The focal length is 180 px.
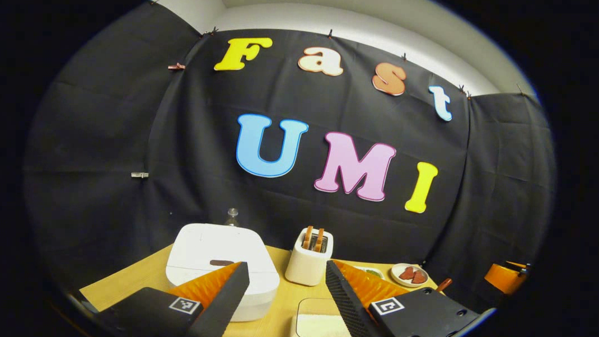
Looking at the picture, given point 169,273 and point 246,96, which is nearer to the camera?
point 169,273

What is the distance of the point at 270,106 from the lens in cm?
81.7

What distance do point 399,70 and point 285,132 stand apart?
2.711 ft

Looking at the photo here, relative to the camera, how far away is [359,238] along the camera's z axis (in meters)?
0.770

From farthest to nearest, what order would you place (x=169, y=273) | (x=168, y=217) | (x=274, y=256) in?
(x=168, y=217), (x=274, y=256), (x=169, y=273)

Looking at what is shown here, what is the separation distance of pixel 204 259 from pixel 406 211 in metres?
0.895

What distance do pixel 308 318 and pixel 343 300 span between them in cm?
41.7

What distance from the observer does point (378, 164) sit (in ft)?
2.612

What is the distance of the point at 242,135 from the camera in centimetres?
81.6

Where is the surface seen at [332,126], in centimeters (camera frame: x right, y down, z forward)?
(15.7, -22.5, 80.9)

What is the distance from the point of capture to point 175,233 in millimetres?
765

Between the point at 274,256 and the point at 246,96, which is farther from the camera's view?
the point at 246,96

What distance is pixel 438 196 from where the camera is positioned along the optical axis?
0.772 meters

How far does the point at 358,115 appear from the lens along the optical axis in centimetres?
79.8

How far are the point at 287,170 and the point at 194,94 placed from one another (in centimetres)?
69.9

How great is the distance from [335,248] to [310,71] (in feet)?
3.310

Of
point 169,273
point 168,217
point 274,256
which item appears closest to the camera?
point 169,273

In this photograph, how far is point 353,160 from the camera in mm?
805

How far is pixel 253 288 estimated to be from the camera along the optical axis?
0.244 m

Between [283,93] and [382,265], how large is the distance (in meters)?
1.060

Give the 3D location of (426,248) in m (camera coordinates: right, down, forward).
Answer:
(0.786, 0.513, 0.772)

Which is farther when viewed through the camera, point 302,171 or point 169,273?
point 302,171

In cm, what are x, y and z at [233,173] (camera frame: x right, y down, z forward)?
(-30.6, 2.2, 79.6)
